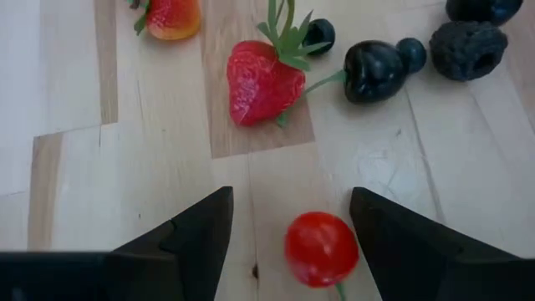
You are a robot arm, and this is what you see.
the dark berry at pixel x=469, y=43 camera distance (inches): 3.9
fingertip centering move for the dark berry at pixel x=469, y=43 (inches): 2.5 right; 2.3 up
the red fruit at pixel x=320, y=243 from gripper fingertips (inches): 0.9
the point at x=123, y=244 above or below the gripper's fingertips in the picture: below
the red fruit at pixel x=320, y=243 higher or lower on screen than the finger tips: lower
